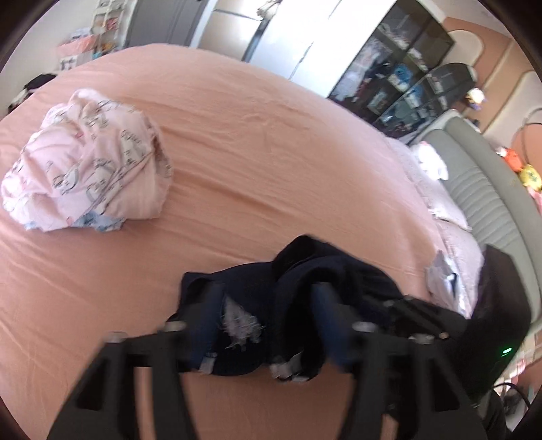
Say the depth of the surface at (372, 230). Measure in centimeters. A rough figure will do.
37

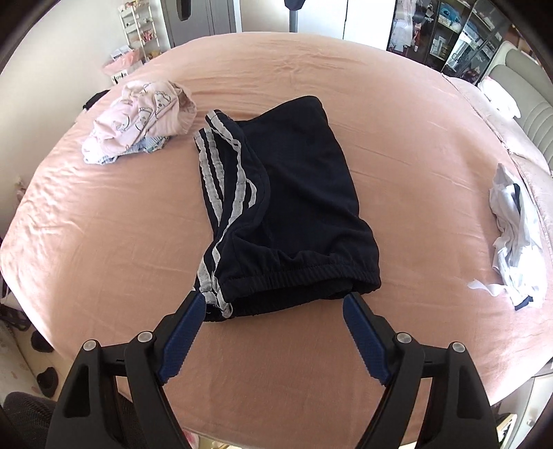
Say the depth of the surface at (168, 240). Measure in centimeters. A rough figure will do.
20

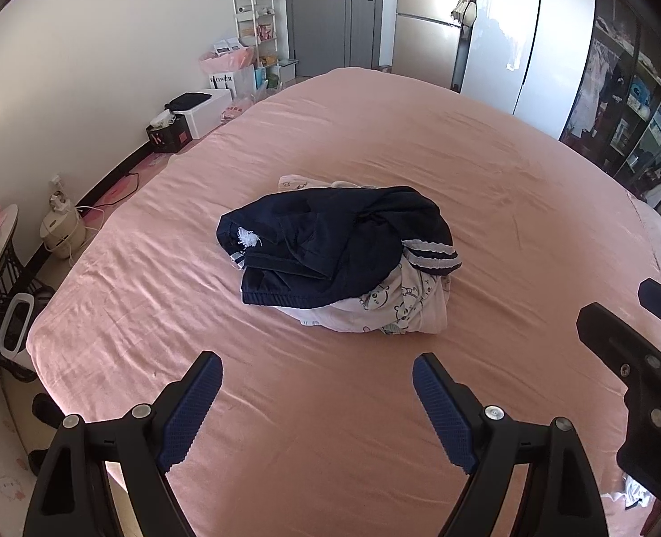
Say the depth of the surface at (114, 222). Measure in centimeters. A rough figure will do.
36

